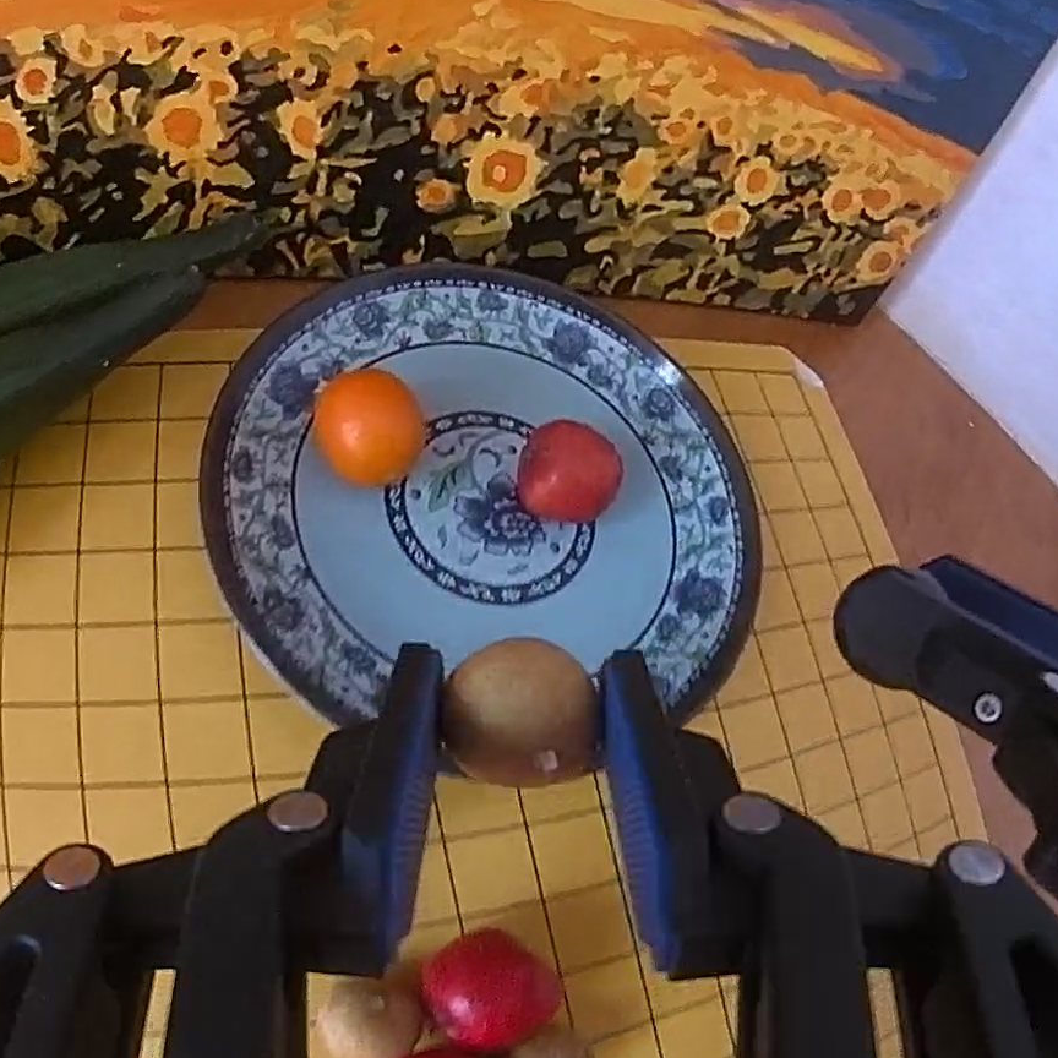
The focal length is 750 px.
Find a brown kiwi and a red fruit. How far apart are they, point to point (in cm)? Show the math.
Brown kiwi: pixel (522, 709), depth ≈ 10.8 cm
Red fruit: pixel (571, 470), depth ≈ 21.9 cm
Gap across the image ≈ 3.9 cm
Depth gap = 21.9 - 10.8 = 11.1 cm
Distance = √(gap across the image² + depth gap²) = √(3.9² + 11.1²) = 11.8 cm
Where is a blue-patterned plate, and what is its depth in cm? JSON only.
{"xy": [656, 413], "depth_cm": 26.7}
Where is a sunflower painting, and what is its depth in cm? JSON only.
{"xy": [363, 9], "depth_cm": 18.8}
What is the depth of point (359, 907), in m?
0.07
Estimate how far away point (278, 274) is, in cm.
26.4
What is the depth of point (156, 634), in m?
0.19
